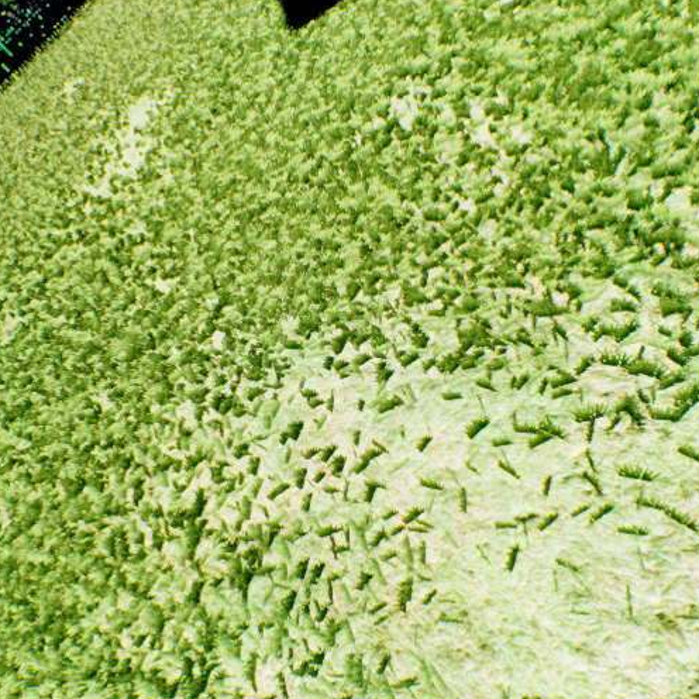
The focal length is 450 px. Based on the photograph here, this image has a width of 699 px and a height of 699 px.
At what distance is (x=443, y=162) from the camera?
10.0 feet

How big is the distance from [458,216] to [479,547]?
177 cm

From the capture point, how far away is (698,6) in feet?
8.81

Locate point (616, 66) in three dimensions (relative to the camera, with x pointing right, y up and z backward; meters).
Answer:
(1.50, 1.61, -2.74)

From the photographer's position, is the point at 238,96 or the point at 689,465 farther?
the point at 238,96

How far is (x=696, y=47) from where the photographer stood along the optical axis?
251cm

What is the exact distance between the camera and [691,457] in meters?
1.67

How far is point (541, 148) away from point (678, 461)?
1865 mm

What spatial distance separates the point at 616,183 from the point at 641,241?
41 centimetres

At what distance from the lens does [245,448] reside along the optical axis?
252cm

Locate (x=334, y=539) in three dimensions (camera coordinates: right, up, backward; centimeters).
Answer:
(-8, -87, -206)

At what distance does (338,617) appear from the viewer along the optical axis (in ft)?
6.16

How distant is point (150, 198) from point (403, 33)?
304cm

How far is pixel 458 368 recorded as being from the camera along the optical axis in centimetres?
224

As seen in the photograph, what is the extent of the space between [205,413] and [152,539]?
79cm

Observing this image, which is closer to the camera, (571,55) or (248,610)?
(248,610)

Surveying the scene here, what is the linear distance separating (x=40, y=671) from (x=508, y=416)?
279 centimetres

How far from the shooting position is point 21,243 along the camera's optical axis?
20.2 ft

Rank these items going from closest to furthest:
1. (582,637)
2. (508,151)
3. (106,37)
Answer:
(582,637), (508,151), (106,37)

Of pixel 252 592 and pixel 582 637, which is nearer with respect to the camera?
pixel 582 637

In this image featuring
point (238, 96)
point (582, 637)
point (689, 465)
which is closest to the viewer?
point (582, 637)

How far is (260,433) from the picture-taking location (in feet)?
8.41

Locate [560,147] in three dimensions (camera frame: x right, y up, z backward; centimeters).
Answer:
(113, 110, -258)
